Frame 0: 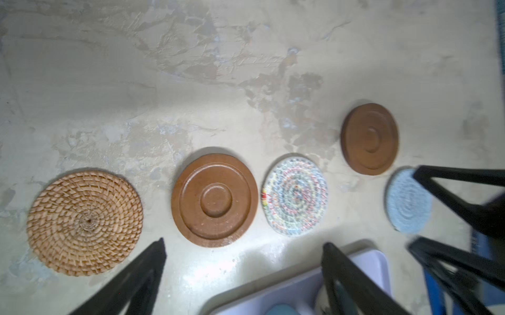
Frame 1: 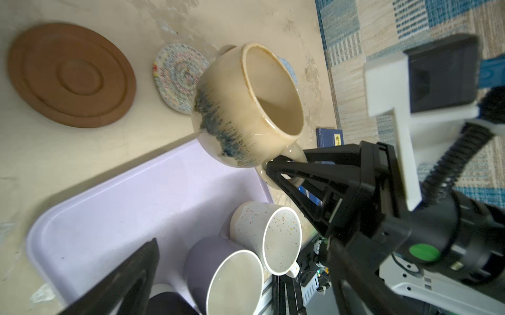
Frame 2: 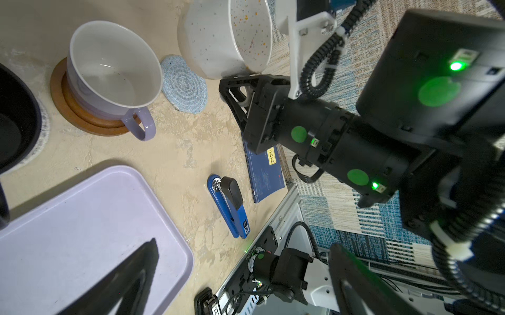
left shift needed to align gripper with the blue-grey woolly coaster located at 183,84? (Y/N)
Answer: Y.
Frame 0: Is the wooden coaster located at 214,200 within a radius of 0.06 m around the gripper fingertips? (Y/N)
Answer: N.
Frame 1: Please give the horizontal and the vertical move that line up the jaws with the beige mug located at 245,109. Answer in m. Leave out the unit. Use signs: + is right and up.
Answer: (+0.001, +0.057)
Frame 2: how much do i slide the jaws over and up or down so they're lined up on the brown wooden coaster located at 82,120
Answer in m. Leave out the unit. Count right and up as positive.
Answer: (-0.207, +0.021)
